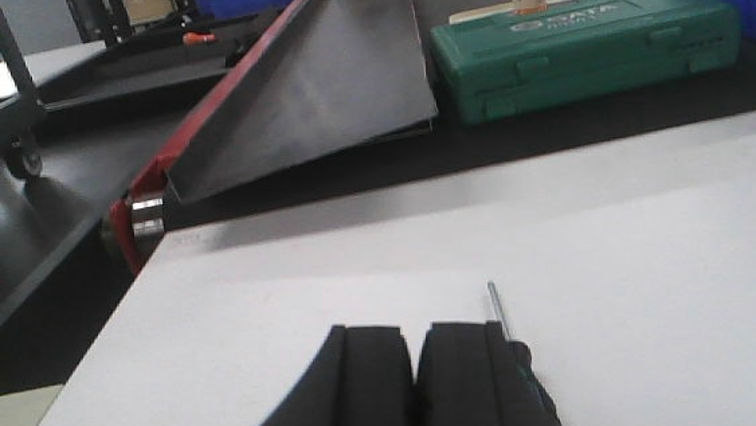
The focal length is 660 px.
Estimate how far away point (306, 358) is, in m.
0.505
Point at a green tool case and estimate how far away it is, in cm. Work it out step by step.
Pixel: (615, 39)
Edge pixels: (445, 77), (736, 12)
Apparent size = √((736 - 445)² + (77 - 12)²) = 298 px
True size ≈ 33.9 cm
Distance = focal length × true size / apparent size = 660 × 33.9 / 298 = 75.1 cm
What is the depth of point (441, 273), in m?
0.579
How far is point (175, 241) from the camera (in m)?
0.757
